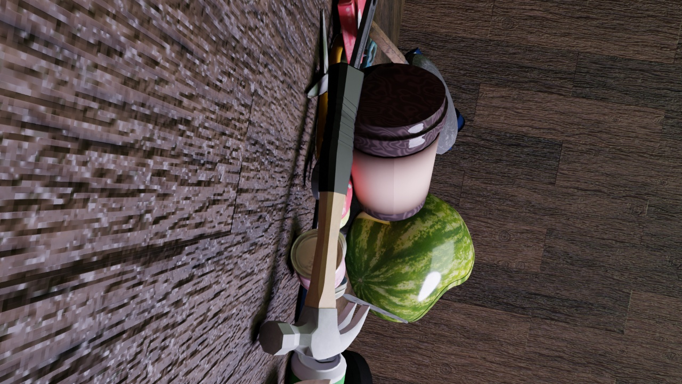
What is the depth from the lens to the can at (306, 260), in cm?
63.1
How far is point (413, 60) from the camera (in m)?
0.861
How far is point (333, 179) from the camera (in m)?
0.534
